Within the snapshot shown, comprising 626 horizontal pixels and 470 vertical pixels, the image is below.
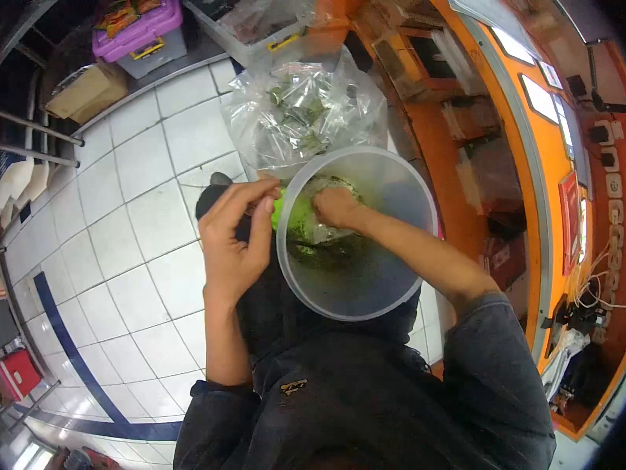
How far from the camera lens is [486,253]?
2.775 feet

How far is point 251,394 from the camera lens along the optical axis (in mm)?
303

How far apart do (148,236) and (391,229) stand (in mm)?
984

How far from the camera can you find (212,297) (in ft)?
0.819

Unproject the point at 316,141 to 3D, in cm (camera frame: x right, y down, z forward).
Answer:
(0.9, -18.5, 45.3)

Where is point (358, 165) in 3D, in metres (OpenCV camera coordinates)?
(0.110, -0.164, 0.554)

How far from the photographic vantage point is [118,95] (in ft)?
2.325

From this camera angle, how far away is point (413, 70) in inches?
24.64

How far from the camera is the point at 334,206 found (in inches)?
17.22

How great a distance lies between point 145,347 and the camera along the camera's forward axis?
2.959 feet

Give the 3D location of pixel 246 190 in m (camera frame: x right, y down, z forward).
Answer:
(-0.061, -0.041, 0.214)

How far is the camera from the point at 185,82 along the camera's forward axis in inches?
35.00

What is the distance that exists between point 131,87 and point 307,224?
3.668ft

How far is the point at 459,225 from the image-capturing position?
832 millimetres

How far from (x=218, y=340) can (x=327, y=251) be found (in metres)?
0.336
